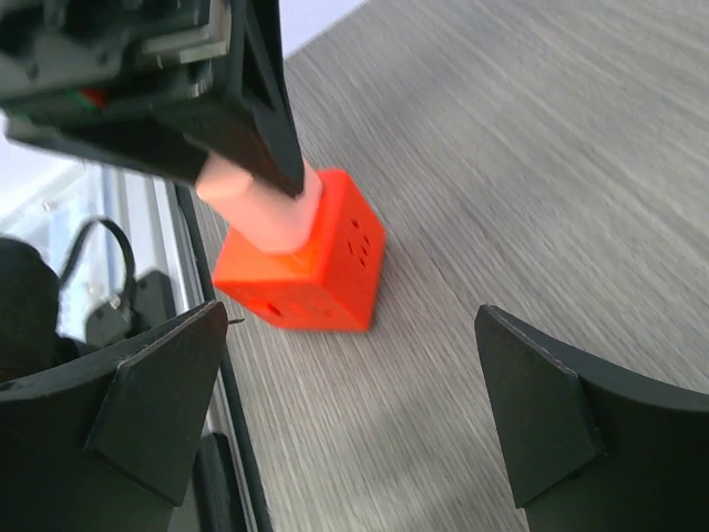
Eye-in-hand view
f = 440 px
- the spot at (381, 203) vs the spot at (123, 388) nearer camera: the spot at (123, 388)
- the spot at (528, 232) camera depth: 21.6 cm
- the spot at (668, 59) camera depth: 22.9 cm
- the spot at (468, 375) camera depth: 19.6 cm
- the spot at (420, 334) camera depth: 21.4 cm
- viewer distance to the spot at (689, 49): 22.7 cm
